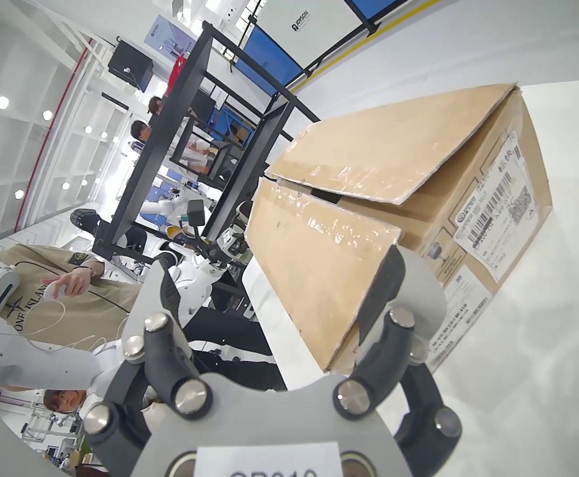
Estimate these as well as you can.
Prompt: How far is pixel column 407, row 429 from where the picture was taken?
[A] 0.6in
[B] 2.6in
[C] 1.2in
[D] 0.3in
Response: B

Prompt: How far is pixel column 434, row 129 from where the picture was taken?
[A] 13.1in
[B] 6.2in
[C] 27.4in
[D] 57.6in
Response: B

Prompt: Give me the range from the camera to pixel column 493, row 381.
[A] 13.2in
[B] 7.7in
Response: B

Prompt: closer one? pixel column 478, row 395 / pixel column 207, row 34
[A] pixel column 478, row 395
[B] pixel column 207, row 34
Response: A

